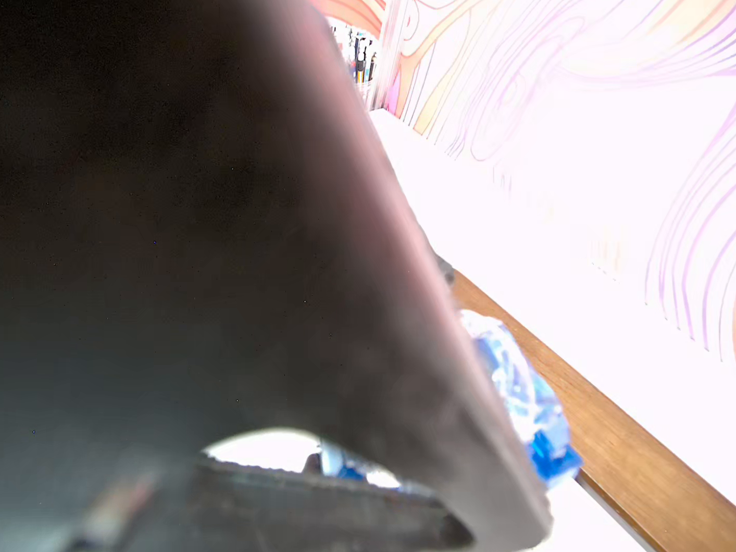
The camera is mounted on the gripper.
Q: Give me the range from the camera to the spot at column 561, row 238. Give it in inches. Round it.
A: 25 in
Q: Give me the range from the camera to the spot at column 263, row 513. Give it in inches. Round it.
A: 2 in
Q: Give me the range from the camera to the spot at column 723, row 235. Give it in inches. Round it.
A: 19 in
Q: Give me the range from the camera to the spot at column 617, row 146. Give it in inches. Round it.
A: 21 in
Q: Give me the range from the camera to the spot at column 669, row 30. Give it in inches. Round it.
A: 18 in
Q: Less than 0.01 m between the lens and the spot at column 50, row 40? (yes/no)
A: no
